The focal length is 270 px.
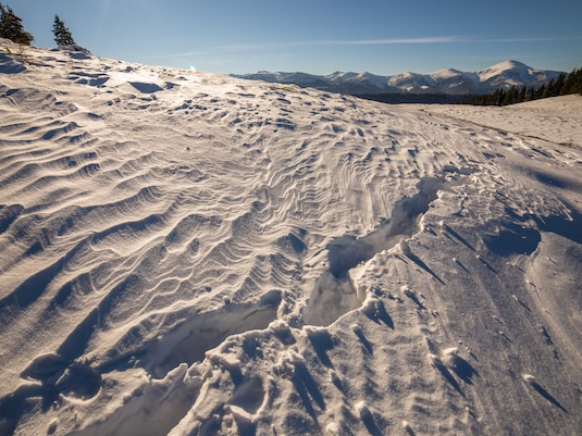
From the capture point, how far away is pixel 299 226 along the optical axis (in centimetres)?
334

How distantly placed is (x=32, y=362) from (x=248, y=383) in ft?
4.49

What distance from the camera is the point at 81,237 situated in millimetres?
2472

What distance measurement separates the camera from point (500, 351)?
219 centimetres

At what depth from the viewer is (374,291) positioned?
255 cm

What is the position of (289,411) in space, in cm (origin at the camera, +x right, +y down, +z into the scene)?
(-1, 120, 169)

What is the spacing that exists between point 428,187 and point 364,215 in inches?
61.7

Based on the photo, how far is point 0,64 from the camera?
17.4 feet

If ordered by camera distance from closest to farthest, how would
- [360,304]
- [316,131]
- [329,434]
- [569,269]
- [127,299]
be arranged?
1. [329,434]
2. [127,299]
3. [360,304]
4. [569,269]
5. [316,131]

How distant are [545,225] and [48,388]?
5.32 meters

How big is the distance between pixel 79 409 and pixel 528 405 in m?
2.86

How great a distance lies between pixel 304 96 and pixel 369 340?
27.4ft

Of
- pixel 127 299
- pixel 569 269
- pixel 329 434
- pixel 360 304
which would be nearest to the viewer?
pixel 329 434

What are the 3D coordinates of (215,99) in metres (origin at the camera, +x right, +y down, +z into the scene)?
(-1.89, -2.97, 6.83)

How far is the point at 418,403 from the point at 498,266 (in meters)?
1.97

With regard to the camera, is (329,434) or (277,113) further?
(277,113)

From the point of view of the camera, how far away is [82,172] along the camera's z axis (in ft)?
10.5

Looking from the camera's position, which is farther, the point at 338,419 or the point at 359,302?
the point at 359,302

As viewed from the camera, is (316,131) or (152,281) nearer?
(152,281)

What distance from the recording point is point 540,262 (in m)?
3.10

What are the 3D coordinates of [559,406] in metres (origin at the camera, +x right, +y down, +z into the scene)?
(1.81, 1.27, 1.88)

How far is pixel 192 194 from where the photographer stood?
3.44 m

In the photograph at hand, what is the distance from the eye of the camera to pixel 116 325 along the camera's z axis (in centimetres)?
198
